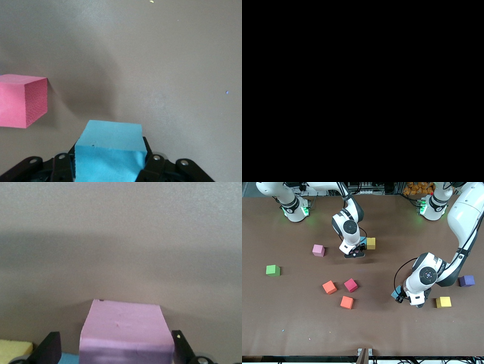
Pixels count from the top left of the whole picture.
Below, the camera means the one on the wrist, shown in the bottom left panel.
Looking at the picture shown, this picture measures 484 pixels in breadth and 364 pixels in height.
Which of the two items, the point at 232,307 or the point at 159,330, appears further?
the point at 232,307

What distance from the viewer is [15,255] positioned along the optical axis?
0.172 meters

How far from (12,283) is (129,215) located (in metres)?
0.124

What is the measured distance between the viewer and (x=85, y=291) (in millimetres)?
179

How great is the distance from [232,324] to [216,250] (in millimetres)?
76

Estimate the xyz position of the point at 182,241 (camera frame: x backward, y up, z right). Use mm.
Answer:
(-161, 27, 53)

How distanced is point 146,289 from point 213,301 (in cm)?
6.5

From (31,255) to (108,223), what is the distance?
0.248 ft

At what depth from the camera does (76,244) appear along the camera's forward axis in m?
0.166

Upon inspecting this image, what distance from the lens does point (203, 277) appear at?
0.169m

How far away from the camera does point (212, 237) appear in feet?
0.521

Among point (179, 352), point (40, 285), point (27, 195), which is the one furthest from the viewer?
point (40, 285)

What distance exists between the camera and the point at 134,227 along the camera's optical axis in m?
0.160

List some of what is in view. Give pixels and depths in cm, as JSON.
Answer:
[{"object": "pink block", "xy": [123, 332], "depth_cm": 13.2}]

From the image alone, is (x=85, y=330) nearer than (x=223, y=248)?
Yes

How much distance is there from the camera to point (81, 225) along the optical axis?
0.161 meters

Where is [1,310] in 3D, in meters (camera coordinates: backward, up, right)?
(-0.188, -0.036, -0.116)

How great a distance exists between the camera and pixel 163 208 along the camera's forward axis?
0.154 metres
